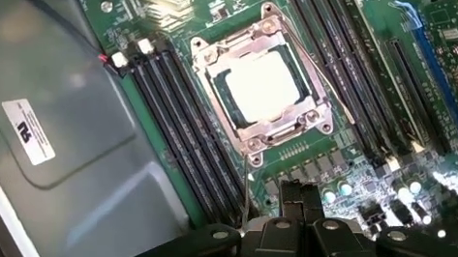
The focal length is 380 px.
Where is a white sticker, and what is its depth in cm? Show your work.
Position in the image: (31, 135)
Edges: (13, 100), (45, 161)
Apparent span = sqrt((45 - 13)^2 + (161 - 100)^2) = 69 px
True span ≈ 3.0 cm
Depth = focal length * true span / apparent span = 380 * 3.0 / 69 = 16.5 cm
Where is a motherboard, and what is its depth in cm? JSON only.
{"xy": [365, 42], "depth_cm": 25.8}
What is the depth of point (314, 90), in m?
0.27
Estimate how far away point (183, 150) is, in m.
0.27
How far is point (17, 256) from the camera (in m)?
0.12
